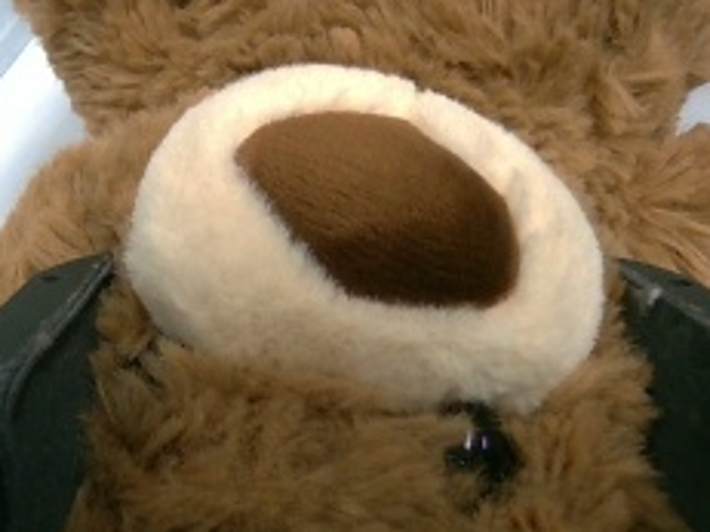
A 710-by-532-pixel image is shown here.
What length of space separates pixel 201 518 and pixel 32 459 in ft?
0.069

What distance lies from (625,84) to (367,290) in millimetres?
95

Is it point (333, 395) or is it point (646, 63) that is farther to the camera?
point (646, 63)

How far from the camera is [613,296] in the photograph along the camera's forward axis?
9.9cm

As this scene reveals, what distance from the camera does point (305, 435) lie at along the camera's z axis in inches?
3.20

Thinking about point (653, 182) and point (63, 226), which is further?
point (653, 182)

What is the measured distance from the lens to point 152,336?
86 millimetres

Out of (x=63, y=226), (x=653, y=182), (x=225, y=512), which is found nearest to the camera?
(x=225, y=512)

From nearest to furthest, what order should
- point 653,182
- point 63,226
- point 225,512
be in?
point 225,512 → point 63,226 → point 653,182

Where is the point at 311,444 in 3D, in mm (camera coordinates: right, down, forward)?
(-5, 22, 81)

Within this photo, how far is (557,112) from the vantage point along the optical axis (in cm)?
14.9

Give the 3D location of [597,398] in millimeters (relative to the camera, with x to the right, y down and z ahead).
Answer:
(31, 17, 89)

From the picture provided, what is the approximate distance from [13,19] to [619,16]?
0.759 feet

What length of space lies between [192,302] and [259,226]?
1.3 centimetres

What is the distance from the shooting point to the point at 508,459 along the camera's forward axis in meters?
0.084

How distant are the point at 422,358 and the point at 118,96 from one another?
0.368 feet

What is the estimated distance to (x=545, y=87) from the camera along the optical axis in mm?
149

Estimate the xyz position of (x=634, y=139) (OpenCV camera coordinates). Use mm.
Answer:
(56, -26, 139)

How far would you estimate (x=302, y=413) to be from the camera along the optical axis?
3.23 inches

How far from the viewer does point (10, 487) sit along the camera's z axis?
64 mm

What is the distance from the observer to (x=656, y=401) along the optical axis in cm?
9.1

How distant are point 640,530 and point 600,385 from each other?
18 millimetres

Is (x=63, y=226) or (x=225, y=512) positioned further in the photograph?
(x=63, y=226)
